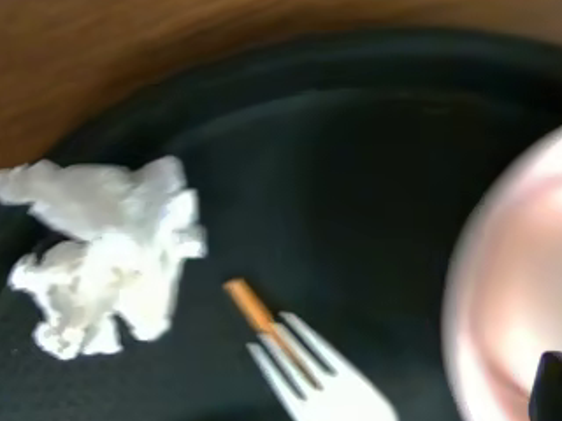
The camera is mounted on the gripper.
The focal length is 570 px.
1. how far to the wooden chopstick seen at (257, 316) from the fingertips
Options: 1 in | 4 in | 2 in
4 in
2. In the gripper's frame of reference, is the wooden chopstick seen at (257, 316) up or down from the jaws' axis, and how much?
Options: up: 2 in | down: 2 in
down: 2 in
